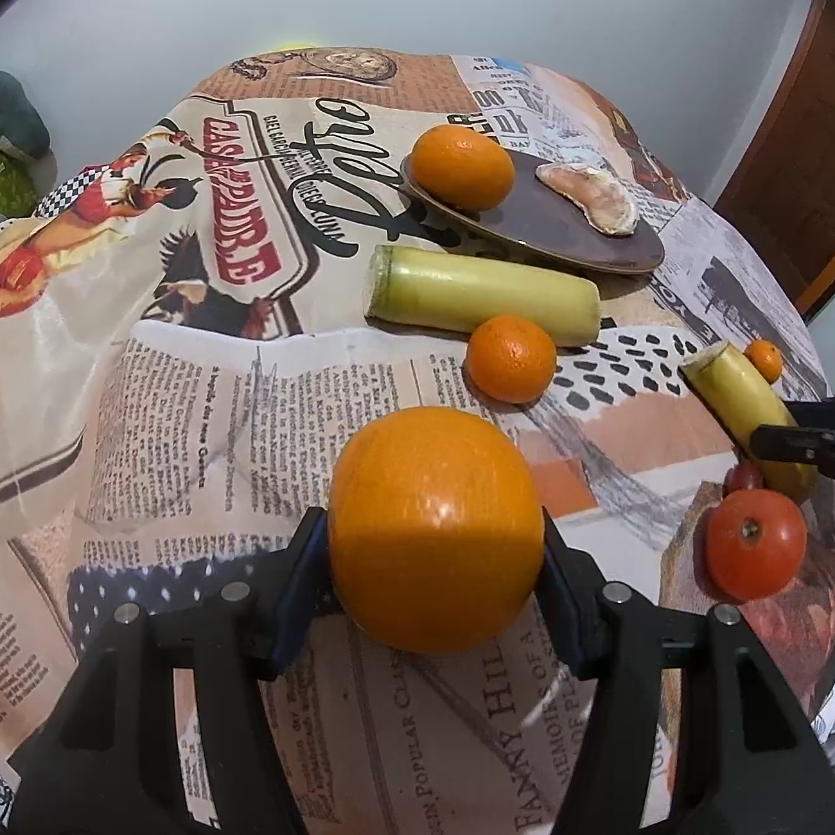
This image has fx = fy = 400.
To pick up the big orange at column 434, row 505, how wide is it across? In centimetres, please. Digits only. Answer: 5.1
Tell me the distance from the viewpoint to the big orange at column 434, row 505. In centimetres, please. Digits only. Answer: 8.0
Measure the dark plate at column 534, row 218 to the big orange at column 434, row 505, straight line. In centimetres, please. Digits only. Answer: 23.5
